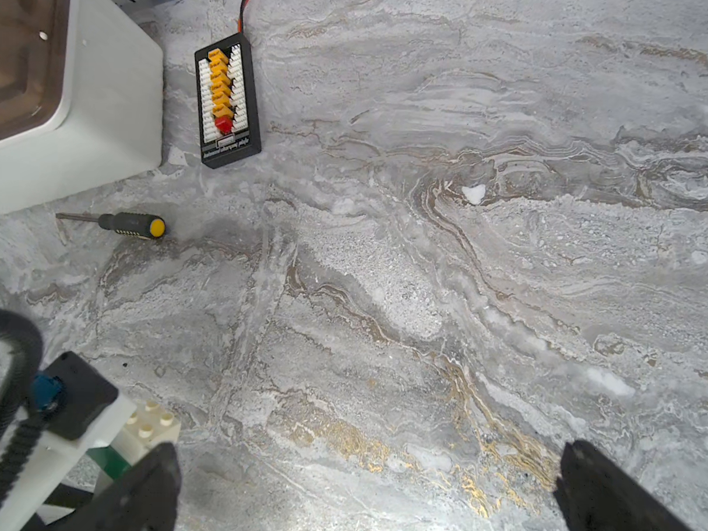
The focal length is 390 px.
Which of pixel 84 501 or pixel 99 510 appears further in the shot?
pixel 84 501

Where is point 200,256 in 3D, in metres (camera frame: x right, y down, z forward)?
(-0.170, -0.011, 0.446)

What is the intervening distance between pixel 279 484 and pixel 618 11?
0.512 meters

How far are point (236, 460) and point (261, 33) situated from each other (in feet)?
1.456

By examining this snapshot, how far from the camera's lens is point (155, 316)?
454 mm

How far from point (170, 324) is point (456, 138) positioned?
355mm

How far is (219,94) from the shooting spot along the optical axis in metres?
0.443

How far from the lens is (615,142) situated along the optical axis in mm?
320

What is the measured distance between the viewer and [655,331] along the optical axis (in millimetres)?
292

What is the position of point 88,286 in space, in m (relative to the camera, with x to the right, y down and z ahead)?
(-0.319, 0.022, 0.495)

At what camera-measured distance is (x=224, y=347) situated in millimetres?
418

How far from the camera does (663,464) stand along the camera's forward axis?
279 mm

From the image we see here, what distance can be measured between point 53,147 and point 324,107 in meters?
0.276

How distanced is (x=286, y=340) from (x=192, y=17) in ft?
1.376

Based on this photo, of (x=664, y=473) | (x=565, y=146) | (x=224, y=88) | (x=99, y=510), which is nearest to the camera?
(x=99, y=510)

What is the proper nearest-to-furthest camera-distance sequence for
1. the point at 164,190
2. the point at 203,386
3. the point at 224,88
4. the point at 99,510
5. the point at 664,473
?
the point at 99,510 < the point at 664,473 < the point at 203,386 < the point at 224,88 < the point at 164,190

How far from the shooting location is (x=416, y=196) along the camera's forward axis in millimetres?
373

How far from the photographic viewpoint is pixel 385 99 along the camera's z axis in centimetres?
40.0

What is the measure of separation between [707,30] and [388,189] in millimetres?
304

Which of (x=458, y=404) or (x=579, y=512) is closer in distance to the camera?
(x=579, y=512)

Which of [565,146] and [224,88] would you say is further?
[224,88]

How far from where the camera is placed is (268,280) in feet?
1.355

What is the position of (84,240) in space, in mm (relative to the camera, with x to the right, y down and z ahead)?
(-336, -31, 509)
